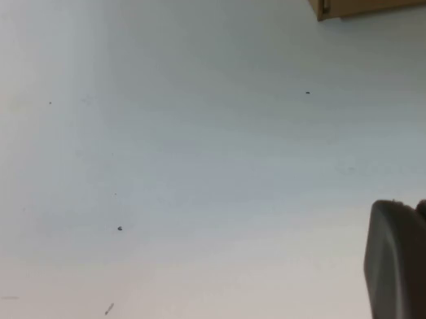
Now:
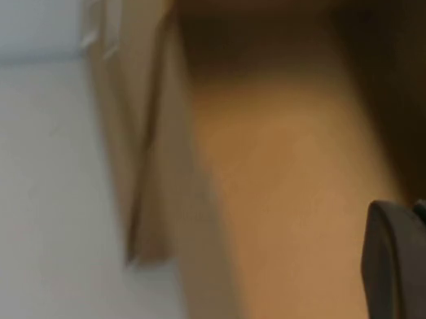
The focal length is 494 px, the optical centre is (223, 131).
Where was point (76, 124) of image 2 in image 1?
out of view
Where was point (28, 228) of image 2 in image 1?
[194, 18]
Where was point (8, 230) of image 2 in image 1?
[175, 21]
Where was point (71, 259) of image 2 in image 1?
[235, 37]
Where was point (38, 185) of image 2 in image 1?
out of view
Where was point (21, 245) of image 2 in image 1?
[187, 30]
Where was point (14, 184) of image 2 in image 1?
out of view
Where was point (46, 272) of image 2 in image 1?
[211, 46]
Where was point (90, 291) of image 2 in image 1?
[255, 57]
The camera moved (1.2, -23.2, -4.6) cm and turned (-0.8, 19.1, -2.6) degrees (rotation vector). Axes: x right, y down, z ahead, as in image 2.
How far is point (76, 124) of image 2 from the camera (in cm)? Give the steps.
Same point in image 1: out of view, so can't triangulate
Depth ≈ 64.1 cm
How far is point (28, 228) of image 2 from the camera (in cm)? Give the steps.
Same point in image 1: (194, 18)
Lens distortion: small
Corrected for the turn = (194, 18) rotated by (0.8, -19.1, 2.6) degrees = (24, -4)
Shift in y = -4 − 228 = -232 px
Pixels from centre = -4 − 131 = -135 px
Depth = (focal length × move down − pixels from centre × move ahead) ÷ shift = (494 × (-23.2) − (-135) × (-4.6)) ÷ (-232) = (-11460.8 − 621) ÷ (-232) = -12081.8 ÷ (-232) = 52.1 cm
